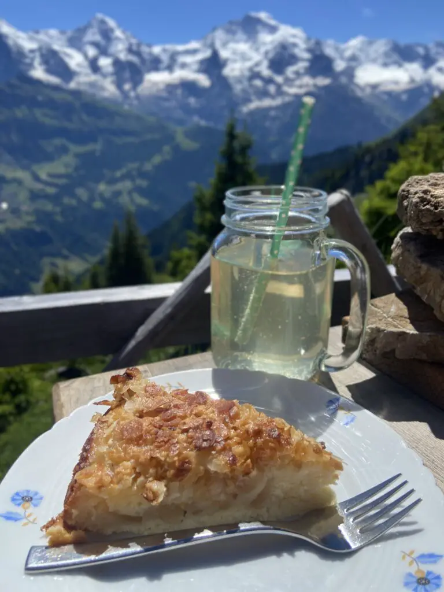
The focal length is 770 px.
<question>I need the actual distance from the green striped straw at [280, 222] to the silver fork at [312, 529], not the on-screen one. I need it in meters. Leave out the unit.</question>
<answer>0.19</answer>
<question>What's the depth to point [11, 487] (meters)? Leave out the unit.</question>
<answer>0.36</answer>
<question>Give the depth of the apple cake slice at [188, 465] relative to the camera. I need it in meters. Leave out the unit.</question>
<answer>0.36</answer>
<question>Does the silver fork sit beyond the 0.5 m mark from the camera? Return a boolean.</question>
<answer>false</answer>
